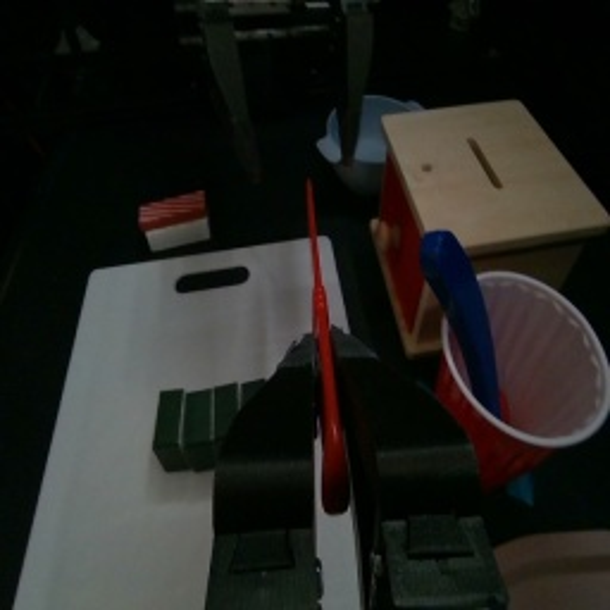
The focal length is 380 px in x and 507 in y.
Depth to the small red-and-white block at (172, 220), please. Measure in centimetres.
38.9 cm
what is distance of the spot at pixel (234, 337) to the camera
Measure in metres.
0.348 m
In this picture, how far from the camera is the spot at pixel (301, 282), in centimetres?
38.1 cm
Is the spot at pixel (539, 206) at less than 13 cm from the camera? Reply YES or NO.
NO
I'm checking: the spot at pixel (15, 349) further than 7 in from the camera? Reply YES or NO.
YES
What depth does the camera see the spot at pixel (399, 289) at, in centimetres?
35.2 cm
